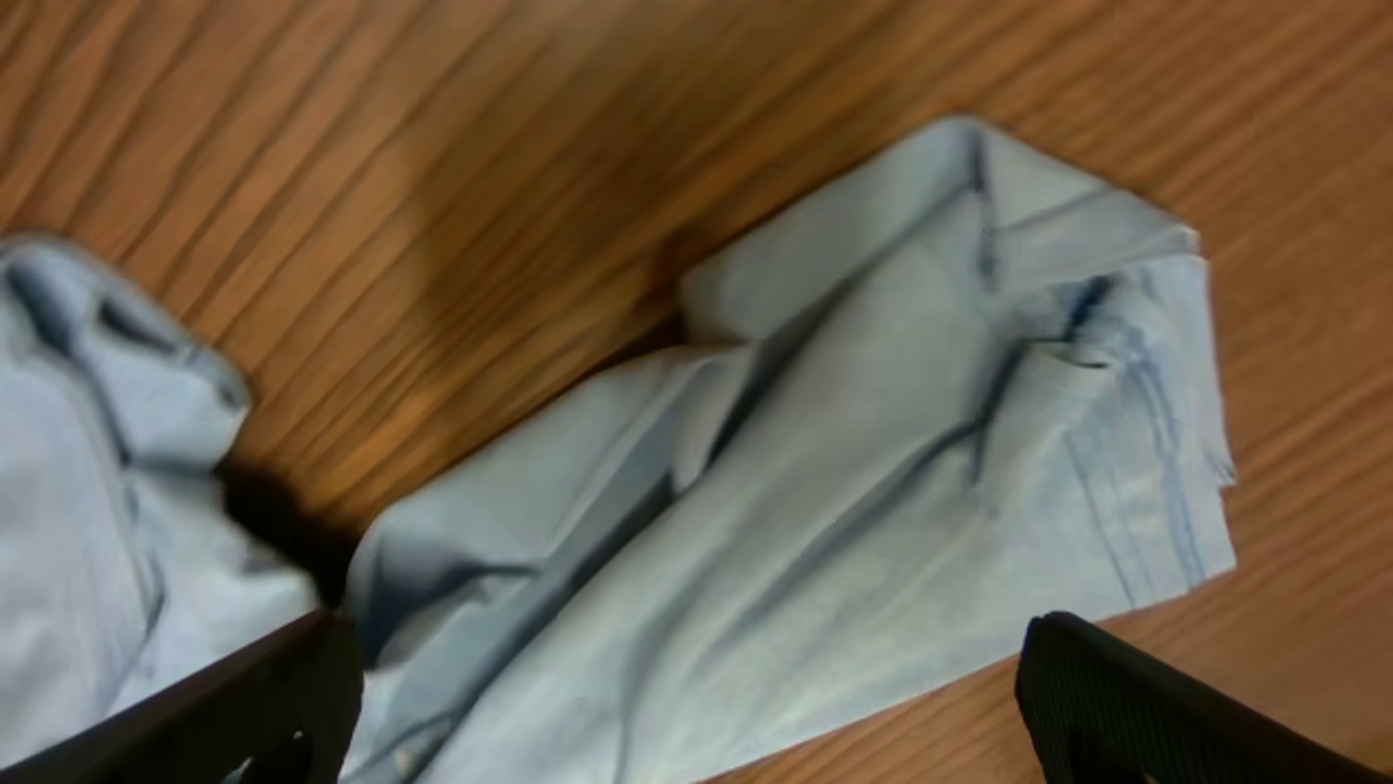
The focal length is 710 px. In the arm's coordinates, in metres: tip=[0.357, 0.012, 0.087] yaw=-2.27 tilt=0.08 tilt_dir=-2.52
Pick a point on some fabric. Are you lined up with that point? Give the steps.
Fabric: pixel (767, 536)
Spot straight below the gripper: (663, 371)
Offset right in the picture ≈ 0.027 m
Offset up in the picture ≈ -0.046 m
Picture right, in the arm's axes = (cos(yaw), sin(yaw)) = (cos(-2.27), sin(-2.27)) = (-0.644, -0.765)
Picture up, in the arm's axes = (-sin(yaw), cos(yaw)) = (0.765, -0.644)
Move = offset right × picture right + offset up × picture up = 0.027 × (-0.644, -0.765) + (-0.046) × (0.765, -0.644) = (-0.053, 0.009) m
New position = tip + move = (0.357, 0.012) + (-0.053, 0.009) = (0.304, 0.021) m
Length of the move = √((-0.053)² + 0.009²) = 0.054 m
Lined up (within 0.02 m)? 0.054 ≥ 0.02, so no
